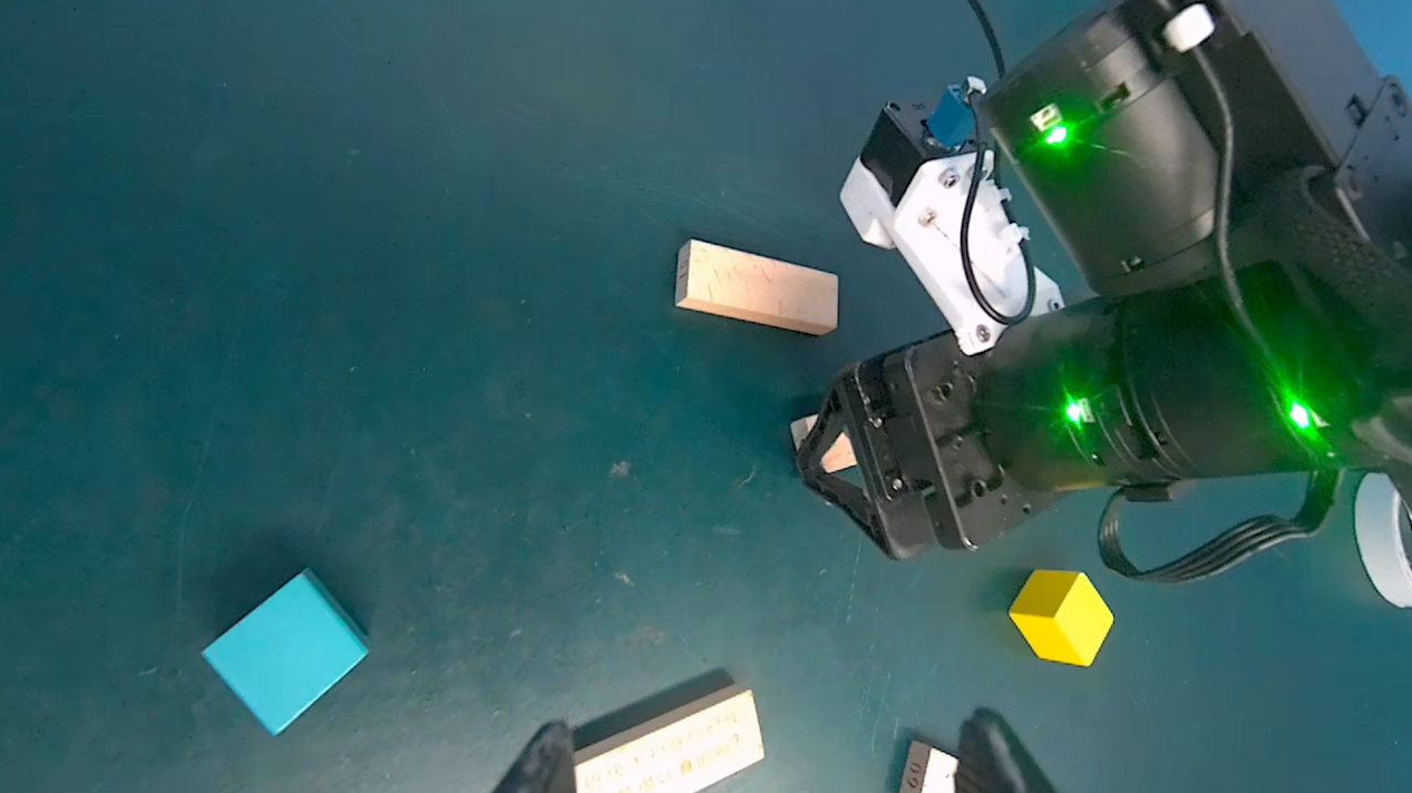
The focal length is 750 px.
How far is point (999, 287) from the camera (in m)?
0.235
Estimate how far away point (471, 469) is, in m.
0.272
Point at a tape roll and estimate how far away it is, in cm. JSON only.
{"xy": [1409, 550], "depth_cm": 54.0}
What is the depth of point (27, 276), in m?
0.225
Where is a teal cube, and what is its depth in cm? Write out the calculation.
Pixel: (294, 644)
Endpoints: (253, 610), (324, 692)
Size in the image = sqrt((324 - 253)^2 + (692 - 610)^2) = 108 px
Physical size ≈ 3.0 cm
Depth = focal length * physical size / size in the image = 750 * 3.0 / 108 = 20.8 cm
